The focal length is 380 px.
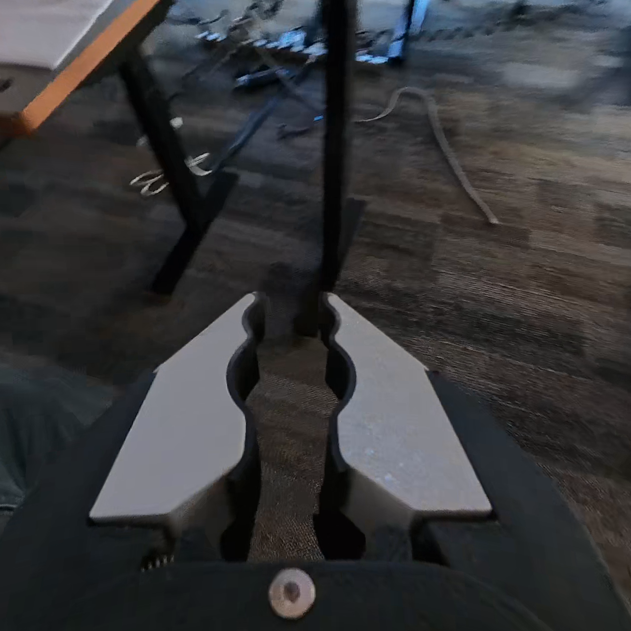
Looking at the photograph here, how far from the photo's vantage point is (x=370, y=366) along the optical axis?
9.7 cm

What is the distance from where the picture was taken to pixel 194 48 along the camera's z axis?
1.90 metres

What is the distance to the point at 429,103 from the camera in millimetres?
1665

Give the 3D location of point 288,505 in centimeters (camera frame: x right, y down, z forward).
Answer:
(-7.3, 48.2, 94.3)

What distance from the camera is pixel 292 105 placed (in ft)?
5.48

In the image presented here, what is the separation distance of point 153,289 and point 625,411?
4.666 ft

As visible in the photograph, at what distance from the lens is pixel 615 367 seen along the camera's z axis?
1108mm

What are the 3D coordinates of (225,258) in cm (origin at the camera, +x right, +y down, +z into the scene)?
(-31.6, -19.5, 129.9)

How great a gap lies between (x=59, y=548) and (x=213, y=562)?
0.03 m

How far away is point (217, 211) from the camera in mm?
1386

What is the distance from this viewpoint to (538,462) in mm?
989

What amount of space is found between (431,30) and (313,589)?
94.62 inches

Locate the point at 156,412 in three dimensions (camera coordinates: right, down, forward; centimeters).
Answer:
(-3.5, 2.1, 8.1)

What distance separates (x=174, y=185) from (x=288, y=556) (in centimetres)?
105.5

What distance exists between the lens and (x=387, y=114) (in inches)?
64.47

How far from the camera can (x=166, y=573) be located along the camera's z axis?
0.05 metres

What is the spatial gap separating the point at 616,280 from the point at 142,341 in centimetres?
150.0

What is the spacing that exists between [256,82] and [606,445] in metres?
1.85
